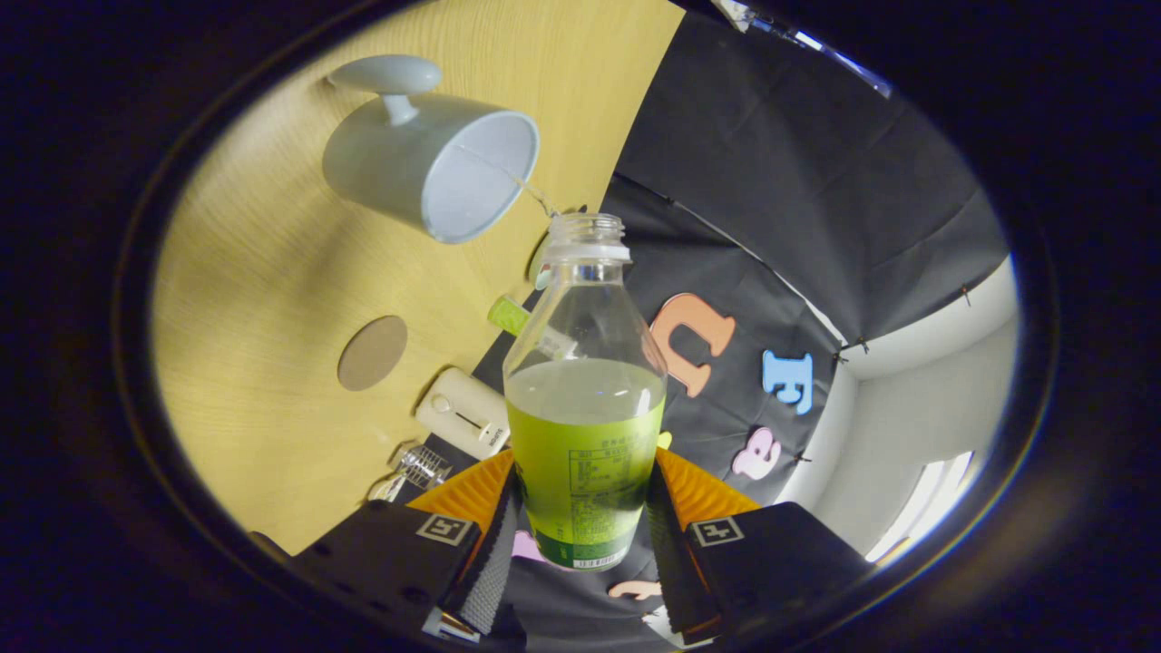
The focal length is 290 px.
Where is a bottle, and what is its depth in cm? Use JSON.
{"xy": [586, 395], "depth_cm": 8.8}
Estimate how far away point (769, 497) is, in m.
0.927
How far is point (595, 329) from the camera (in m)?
0.093
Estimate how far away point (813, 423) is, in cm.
102.1
